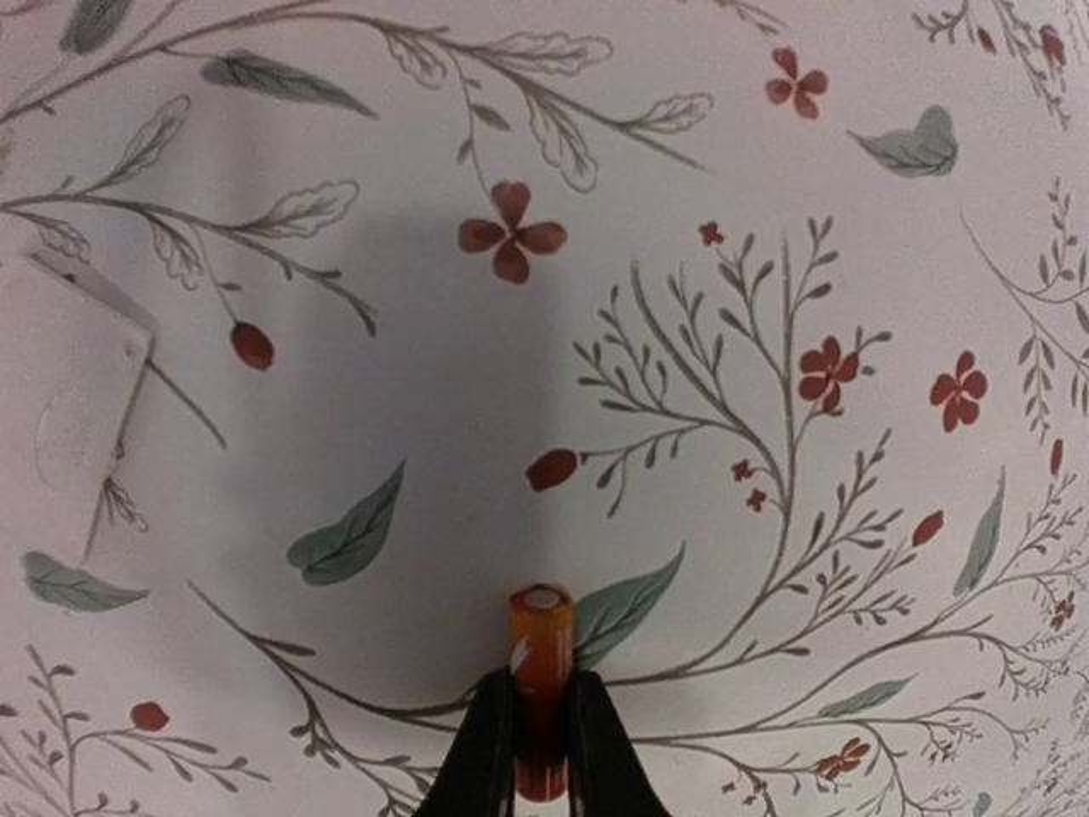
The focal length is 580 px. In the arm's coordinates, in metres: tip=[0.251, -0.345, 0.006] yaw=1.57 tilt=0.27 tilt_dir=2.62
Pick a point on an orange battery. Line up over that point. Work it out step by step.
Orange battery: pixel (541, 608)
Where the gripper would land: (541, 700)
Gap right in the image ≈ -0.001 m
Gap up in the image ≈ 0.021 m
Image right, in the arm's axes = (cos(yaw), sin(yaw)) = (cos(1.57), sin(1.57)) = (0.001, 1.000)
Image up, in the arm's axes = (-sin(yaw), cos(yaw)) = (-1.000, 0.001)
Move = gap right × image right + gap up × image up = -0.001 × (0.001, 1.000) + 0.021 × (-1.000, 0.001) = (-0.021, -0.001) m
New position = tip + move = (0.251, -0.345) + (-0.021, -0.001) = (0.230, -0.346) m
Length of the move = √((-0.021)² + (-0.001)²) = 0.021 m
Already lined up (within 0.02 m)? 0.021 ≥ 0.02, so no
